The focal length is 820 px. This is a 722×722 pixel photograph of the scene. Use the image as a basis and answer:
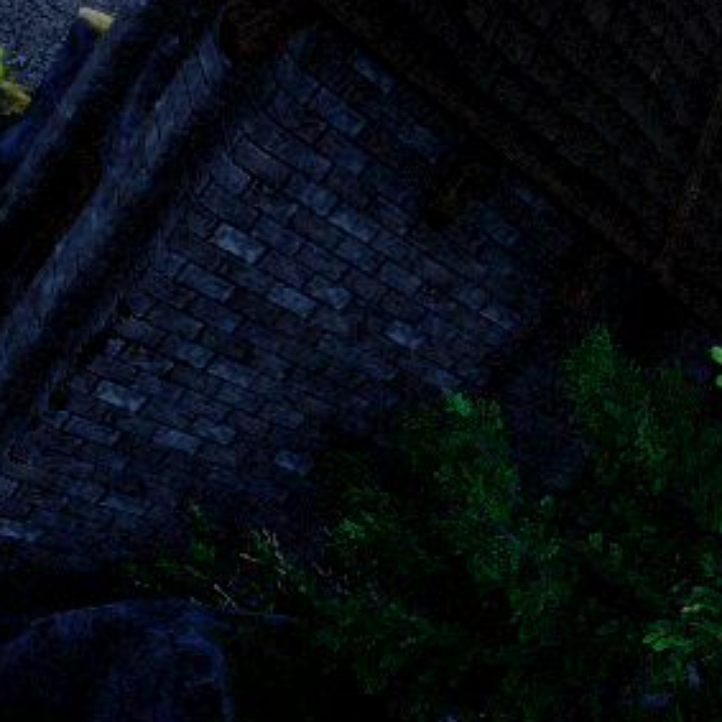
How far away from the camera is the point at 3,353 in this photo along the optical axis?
6858 millimetres

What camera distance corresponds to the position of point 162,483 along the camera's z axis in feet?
22.3

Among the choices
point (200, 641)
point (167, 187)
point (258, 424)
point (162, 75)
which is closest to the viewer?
point (200, 641)

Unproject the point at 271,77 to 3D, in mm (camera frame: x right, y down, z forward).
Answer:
(-557, -1845, 5295)

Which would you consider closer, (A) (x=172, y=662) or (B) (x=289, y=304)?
(A) (x=172, y=662)

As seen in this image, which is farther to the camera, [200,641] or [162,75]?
[162,75]

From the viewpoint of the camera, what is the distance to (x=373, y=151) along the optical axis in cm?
549

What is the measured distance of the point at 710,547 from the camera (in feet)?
17.3

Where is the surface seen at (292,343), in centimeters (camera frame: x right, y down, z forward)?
(-50, -15, 628)

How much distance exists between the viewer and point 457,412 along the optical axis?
4171 mm

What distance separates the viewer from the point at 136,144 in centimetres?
641

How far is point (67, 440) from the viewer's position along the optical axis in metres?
6.32

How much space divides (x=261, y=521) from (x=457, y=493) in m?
3.03

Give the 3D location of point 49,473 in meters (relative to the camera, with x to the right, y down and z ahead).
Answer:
(-2.31, 0.83, 6.47)

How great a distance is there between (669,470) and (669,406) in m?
1.08

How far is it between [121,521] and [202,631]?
9.19 ft

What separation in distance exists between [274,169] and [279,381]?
1781 mm

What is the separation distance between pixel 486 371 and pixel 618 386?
225cm

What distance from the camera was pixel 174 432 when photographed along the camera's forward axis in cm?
653

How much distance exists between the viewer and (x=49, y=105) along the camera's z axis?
38.0ft

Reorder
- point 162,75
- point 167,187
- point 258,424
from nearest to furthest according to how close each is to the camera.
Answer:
point 167,187 < point 258,424 < point 162,75

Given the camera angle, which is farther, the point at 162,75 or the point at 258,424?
the point at 162,75

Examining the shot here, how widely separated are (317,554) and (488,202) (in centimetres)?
379
